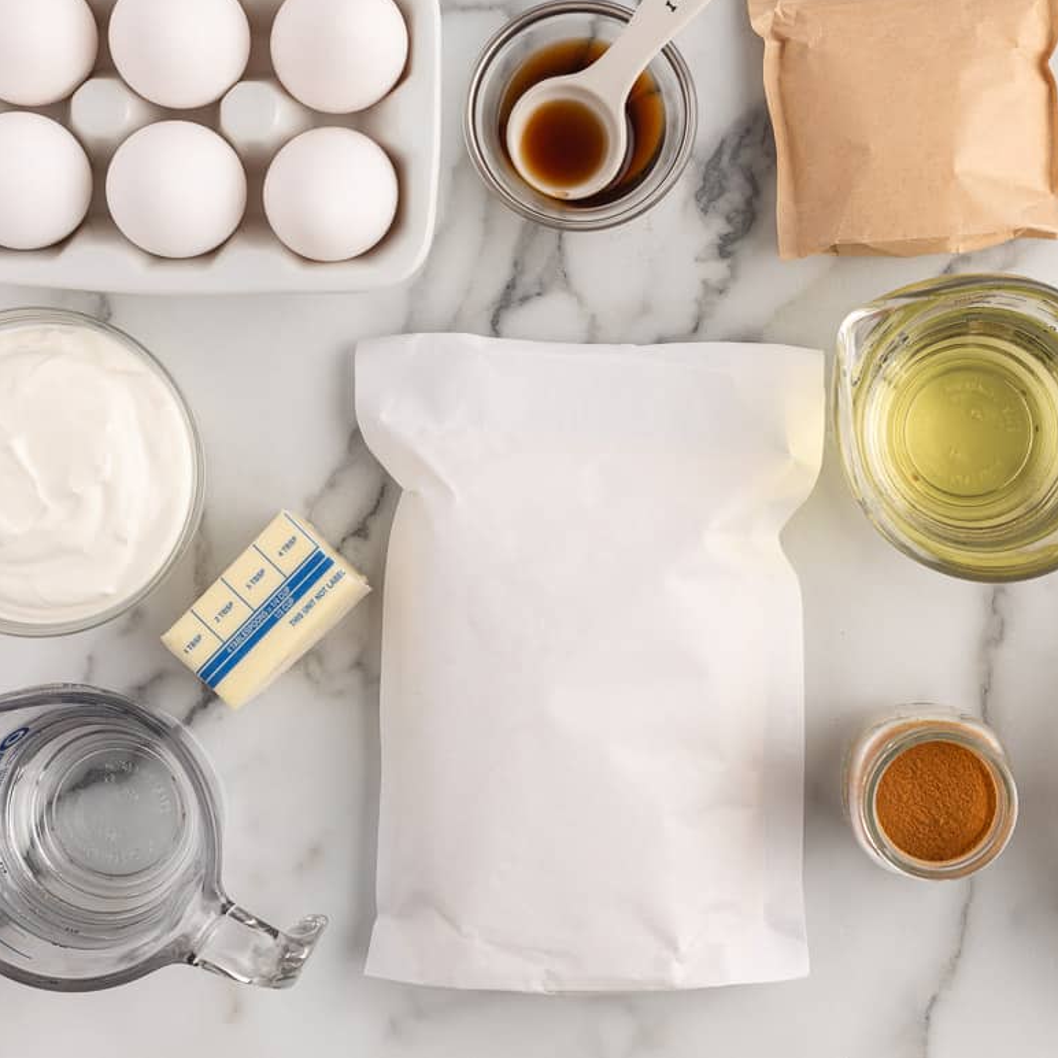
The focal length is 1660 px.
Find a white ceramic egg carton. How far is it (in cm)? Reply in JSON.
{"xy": [233, 114], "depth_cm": 51.3}
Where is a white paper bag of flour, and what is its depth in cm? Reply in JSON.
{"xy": [592, 661], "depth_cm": 53.4}
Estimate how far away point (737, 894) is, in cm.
54.5
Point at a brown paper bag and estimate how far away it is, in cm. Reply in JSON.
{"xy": [913, 95], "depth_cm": 53.4}
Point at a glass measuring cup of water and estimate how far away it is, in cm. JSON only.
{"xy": [81, 843], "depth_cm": 54.8}
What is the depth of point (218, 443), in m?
0.558
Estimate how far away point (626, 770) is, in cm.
53.2
